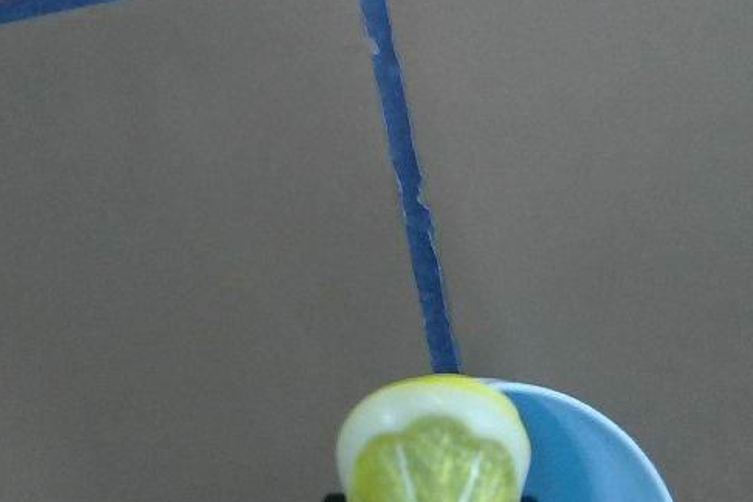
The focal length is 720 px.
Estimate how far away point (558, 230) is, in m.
0.25
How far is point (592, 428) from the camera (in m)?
0.18
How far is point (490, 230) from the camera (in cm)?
25.3
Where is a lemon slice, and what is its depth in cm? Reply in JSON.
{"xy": [433, 446], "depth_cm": 12.9}
